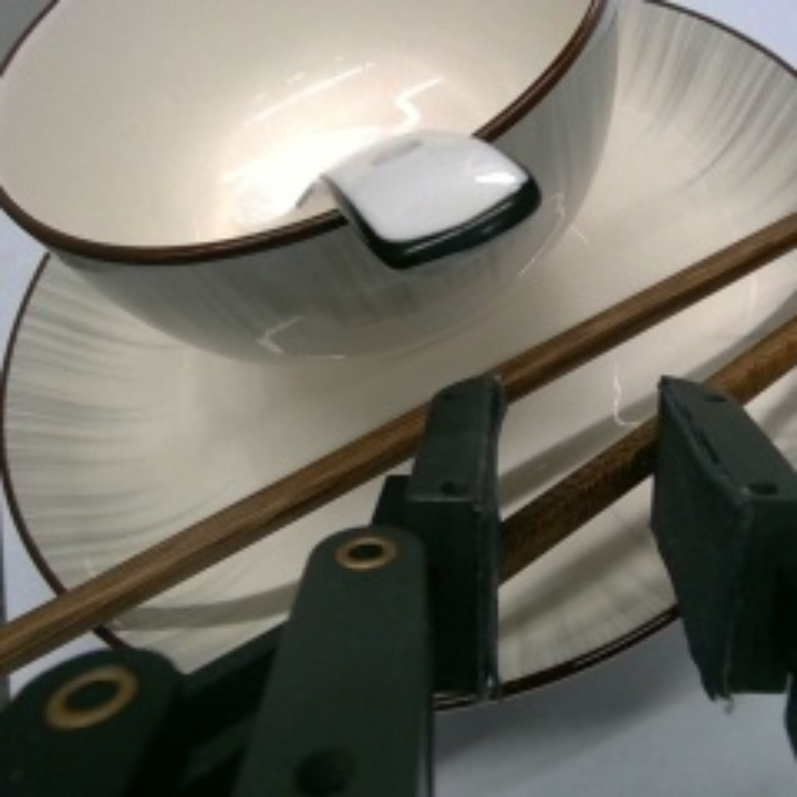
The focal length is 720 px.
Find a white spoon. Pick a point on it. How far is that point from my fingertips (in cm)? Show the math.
Where the fingertips would meet: pixel (566, 446), depth: about 11.4 cm
White spoon: pixel (423, 190), depth: about 7.3 cm
Ahead = object depth - fingertip depth = 7.3 - 11.4 = -4.1 cm
Right of the fingertips: about -1.8 cm
Down from the fingertips: about -2.9 cm
Total distance = sqrt(ahead^2 + right^2 + down^2) = sqrt((-4.1)^2 + (-1.8)^2 + (-2.9)^2) = 5.3 cm
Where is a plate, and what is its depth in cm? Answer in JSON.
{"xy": [732, 184], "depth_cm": 16.6}
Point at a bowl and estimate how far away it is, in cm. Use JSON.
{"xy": [117, 101], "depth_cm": 14.9}
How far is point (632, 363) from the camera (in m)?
0.155
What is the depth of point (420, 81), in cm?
17.1
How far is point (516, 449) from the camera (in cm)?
14.9
